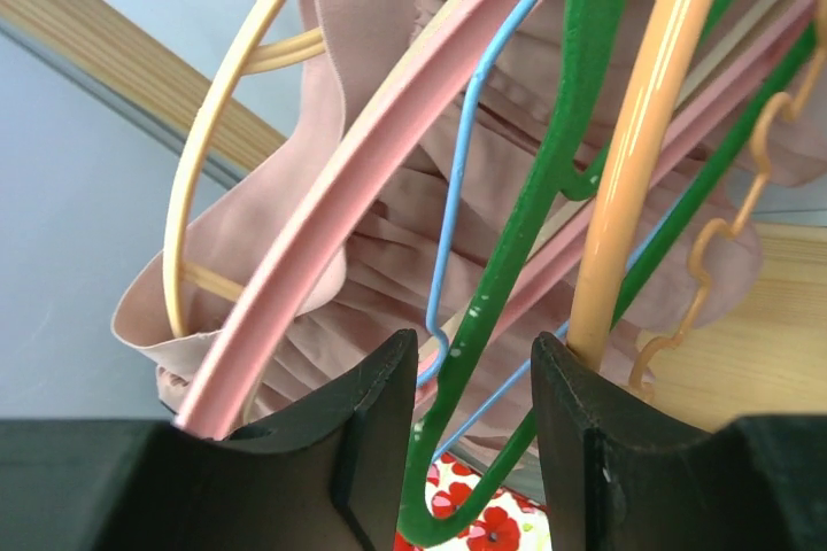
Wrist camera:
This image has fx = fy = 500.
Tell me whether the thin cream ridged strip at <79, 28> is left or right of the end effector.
For the thin cream ridged strip at <79, 28>, it's left.
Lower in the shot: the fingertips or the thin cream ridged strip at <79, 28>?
The fingertips are lower in the shot.
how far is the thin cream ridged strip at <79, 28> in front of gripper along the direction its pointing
Roughly 0.261 m ahead of the tips.
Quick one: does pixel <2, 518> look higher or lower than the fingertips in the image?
In the image, pixel <2, 518> appears lower than the fingertips.
